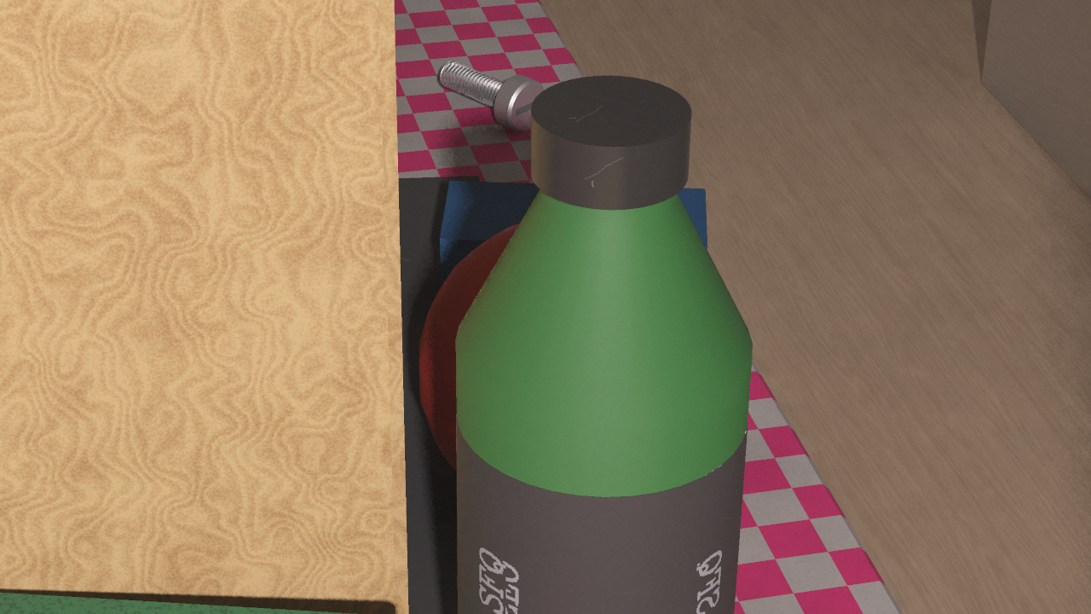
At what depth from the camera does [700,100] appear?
7.289ft

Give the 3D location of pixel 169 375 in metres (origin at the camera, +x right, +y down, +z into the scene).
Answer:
(-0.084, 0.015, 0.502)

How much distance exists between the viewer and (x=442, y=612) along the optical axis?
1.817 feet

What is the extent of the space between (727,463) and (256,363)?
121mm

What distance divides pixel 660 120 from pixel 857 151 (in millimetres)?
1743

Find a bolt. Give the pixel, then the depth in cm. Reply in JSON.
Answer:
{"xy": [495, 93], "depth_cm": 77.9}

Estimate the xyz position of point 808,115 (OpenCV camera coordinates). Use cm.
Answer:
(25.8, -18.8, 219.5)

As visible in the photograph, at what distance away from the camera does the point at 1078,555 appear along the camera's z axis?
159.7 centimetres

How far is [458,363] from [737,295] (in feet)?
4.83

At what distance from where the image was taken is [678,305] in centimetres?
42.1

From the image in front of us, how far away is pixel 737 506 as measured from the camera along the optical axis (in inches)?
17.79

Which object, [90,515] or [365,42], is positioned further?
[90,515]

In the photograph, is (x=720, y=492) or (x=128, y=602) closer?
(x=720, y=492)

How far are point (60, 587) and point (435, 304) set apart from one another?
11.7 centimetres

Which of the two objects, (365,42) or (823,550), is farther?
(823,550)

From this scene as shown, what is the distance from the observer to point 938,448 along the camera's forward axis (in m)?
1.71

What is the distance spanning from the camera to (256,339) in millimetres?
501

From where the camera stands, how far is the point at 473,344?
434mm
